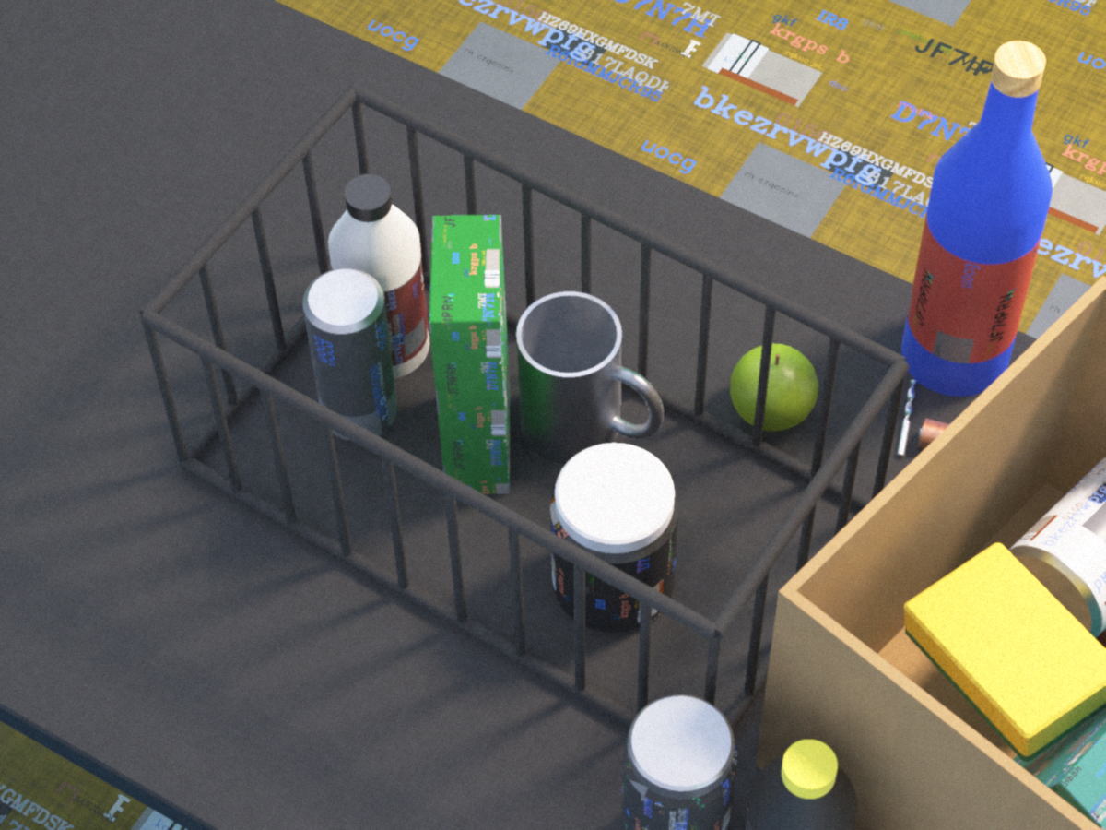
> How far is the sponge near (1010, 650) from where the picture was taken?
1.33 m
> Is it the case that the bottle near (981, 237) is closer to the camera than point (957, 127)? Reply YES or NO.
YES
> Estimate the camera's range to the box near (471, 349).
1.44 m
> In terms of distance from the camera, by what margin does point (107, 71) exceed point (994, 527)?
0.26 m
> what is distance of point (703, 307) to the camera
1.50 m
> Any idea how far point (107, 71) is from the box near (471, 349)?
0.52 m
